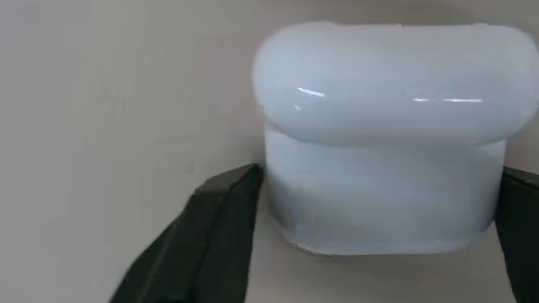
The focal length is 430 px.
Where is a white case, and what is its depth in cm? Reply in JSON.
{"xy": [391, 140], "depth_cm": 7.6}
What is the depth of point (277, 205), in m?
0.093
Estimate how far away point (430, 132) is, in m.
0.073
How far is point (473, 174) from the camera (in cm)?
8.5
